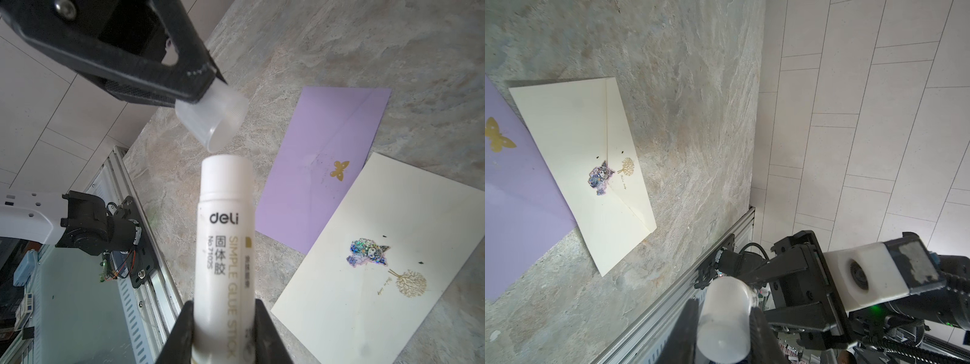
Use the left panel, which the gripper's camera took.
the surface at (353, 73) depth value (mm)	319
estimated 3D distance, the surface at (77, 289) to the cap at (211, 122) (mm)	616
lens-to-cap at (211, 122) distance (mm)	90
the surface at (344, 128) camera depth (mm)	296
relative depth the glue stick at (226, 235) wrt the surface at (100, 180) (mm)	-496
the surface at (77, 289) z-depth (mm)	458
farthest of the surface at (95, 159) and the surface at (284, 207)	surface at (95, 159)
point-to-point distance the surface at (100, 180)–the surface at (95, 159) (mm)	64
